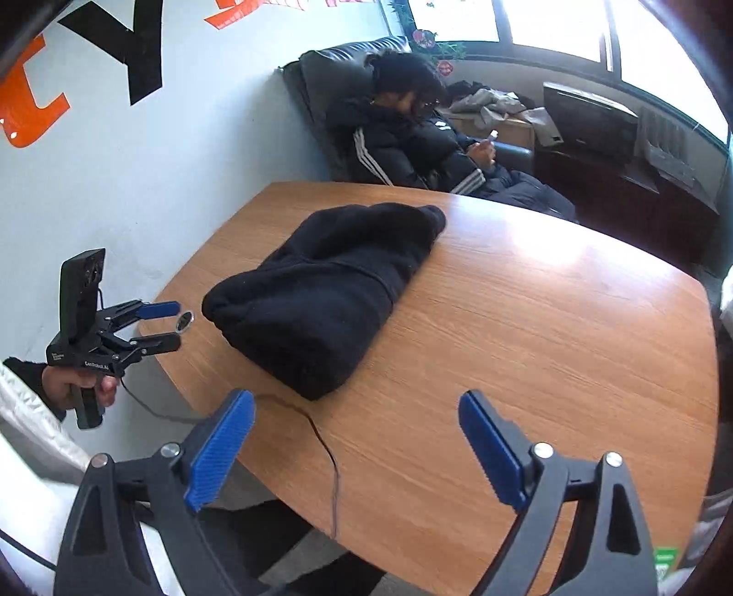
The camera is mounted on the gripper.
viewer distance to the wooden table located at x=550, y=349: 37.9 cm
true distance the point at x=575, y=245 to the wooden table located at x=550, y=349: 28.1 cm
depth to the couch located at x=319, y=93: 73.4 cm
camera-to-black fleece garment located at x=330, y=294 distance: 38.0 cm
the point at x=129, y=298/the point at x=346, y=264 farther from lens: the point at x=129, y=298
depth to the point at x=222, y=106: 64.8 cm
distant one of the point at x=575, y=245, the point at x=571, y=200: the point at x=571, y=200
